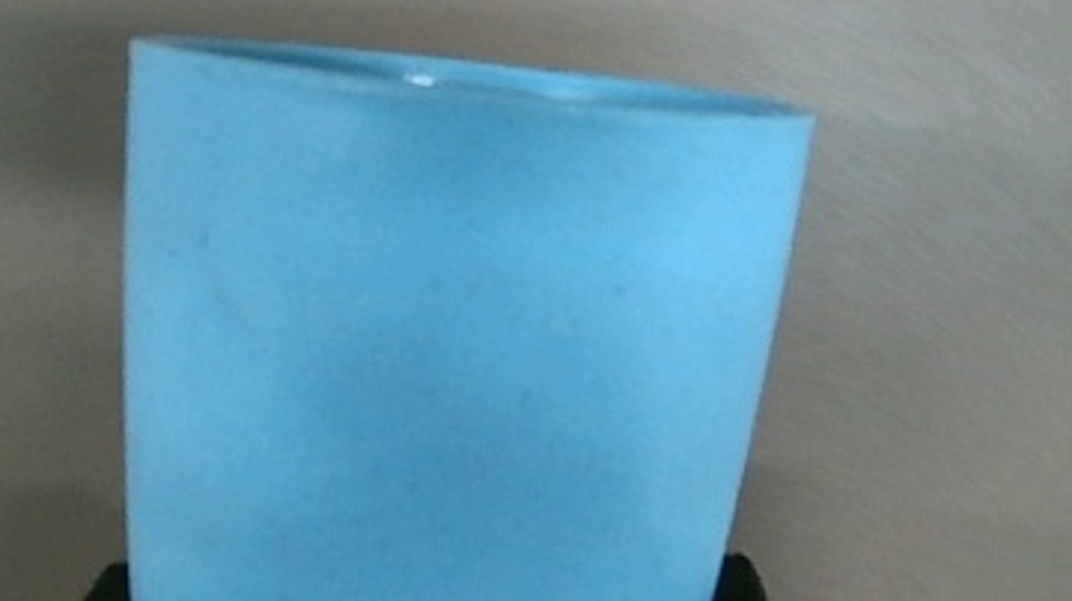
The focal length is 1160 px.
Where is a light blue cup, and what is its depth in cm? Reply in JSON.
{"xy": [454, 307], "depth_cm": 9.5}
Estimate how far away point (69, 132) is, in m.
0.183
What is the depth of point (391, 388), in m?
0.098
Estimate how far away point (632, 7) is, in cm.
18.1
